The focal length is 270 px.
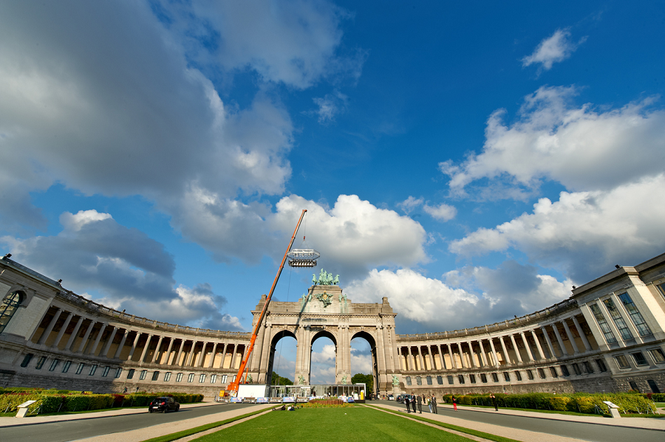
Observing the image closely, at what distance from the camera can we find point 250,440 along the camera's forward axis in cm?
1348

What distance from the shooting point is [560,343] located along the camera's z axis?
51625 mm

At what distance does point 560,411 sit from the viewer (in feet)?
92.6

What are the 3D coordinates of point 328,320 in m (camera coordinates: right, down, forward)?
(-1.09, 26.80, 73.69)

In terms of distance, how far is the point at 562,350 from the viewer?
5131 centimetres

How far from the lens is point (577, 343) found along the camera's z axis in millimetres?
50781

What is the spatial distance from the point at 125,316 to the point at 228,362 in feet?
92.7

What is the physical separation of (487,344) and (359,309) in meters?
32.5

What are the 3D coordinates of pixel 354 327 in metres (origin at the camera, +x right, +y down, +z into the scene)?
(5.85, 28.76, 73.62)

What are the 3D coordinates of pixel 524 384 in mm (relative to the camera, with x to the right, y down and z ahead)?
(39102, 33323, 55719)

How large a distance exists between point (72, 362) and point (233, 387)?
28449 mm

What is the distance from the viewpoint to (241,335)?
238 ft

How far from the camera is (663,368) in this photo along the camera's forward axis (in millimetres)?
33062

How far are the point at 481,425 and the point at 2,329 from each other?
58126 millimetres

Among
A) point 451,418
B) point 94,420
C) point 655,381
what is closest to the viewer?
point 94,420

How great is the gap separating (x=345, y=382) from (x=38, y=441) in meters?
62.7

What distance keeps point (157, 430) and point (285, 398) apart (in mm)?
44024

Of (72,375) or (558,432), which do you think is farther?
(72,375)

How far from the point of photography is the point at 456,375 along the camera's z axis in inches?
2628

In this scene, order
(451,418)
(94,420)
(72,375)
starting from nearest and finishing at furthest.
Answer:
1. (94,420)
2. (451,418)
3. (72,375)

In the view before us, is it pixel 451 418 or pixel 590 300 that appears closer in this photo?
pixel 451 418

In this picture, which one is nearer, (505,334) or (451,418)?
(451,418)

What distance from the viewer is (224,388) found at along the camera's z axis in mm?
66188
